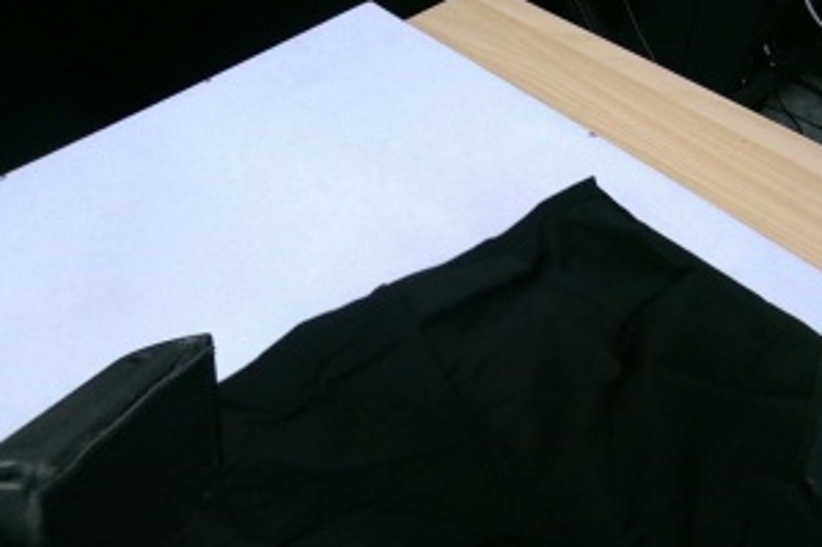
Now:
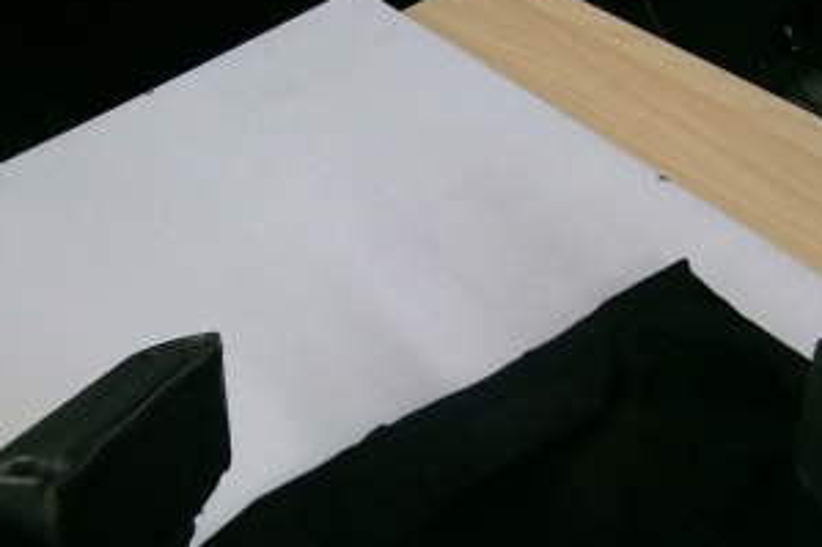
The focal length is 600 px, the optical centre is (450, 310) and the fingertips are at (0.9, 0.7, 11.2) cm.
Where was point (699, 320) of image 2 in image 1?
[600, 213]
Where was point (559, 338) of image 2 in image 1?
[508, 230]
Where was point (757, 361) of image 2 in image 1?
[637, 240]
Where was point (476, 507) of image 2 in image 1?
[446, 326]
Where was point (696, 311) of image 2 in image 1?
[598, 208]
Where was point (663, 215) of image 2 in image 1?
[590, 158]
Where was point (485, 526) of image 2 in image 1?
[451, 337]
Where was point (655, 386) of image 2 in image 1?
[569, 257]
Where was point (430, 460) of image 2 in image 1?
[415, 299]
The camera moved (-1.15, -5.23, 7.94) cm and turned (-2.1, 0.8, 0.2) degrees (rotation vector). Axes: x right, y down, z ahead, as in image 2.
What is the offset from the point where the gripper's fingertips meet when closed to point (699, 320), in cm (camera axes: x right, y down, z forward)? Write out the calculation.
Same point in image 1: (600, 213)
Lens distortion: small
Without the rotation = (600, 213) rotated by (2.1, -0.8, -0.2) degrees = (592, 190)
Disparity in y = 190 - 320 = -130 px
Pixels from centre = 190 - 310 = -120 px
Depth = (focal length * move down - pixels from centre * move ahead) / disparity = (600 * (-5.23) - (-120) * 7.94) / (-130) = (-3138 - (-952.8)) / (-130) = -2185.2 / (-130) = 16.8 cm
Right of the camera = (x - centre x) * depth / focal length = (699 - 450) * 16.8 / 600 = 7.0 cm
Down from the camera = (y - centre y) * depth / focal length = (320 - 310) * 16.8 / 600 = 0.3 cm
From the fingertips = (right, down, depth) - fingertips = (7.0, 0.3, 16.8) - (0.9, 0.7, 11.2) = (6.1, -0.4, 5.6) cm
Between the fingers? no
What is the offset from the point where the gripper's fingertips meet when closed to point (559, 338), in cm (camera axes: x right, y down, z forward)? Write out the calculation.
Same point in image 1: (508, 230)
Lens distortion: small
Without the rotation = (508, 230) rotated by (2.1, -0.8, -0.2) degrees = (500, 207)
Disparity in y = 207 - 338 = -131 px
Pixels from centre = 207 - 310 = -103 px
Depth = (focal length * move down - pixels from centre * move ahead) / disparity = (600 * (-5.23) - (-103) * 7.94) / (-131) = (-3138 - (-817.82)) / (-131) = -2320.18 / (-131) = 17.7 cm
Right of the camera = (x - centre x) * depth / focal length = (559 - 450) * 17.7 / 600 = 3.2 cm
Down from the camera = (y - centre y) * depth / focal length = (338 - 310) * 17.7 / 600 = 0.8 cm
From the fingertips = (right, down, depth) - fingertips = (3.2, 0.8, 17.7) - (0.9, 0.7, 11.2) = (2.3, 0.1, 6.5) cm
Between the fingers? no
